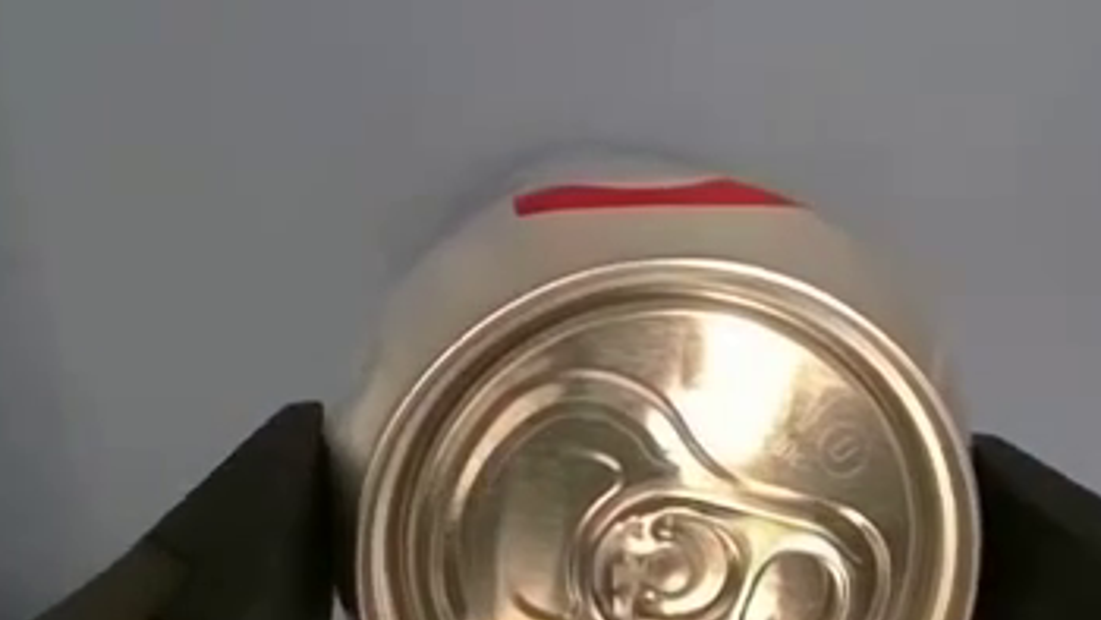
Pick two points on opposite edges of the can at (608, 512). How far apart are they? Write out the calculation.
Physical size ≈ 5.2 cm
Edge pixels: (351, 542), (966, 471)
Size in pixels = √((966 − 351)² + (542 − 471)²) = 619 px
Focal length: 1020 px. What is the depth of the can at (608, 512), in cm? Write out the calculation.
Distance from the camera = focal length × physical size / size in pixels = 1020 × 5.2 / 619 = 8.6 cm
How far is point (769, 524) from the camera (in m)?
0.09
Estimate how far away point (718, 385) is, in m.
0.08
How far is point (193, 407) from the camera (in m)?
0.19
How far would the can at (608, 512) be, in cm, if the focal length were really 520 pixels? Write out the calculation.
Distance from the camera = focal length × physical size / size in pixels = 520 × 5.2 / 619 = 4.4 cm
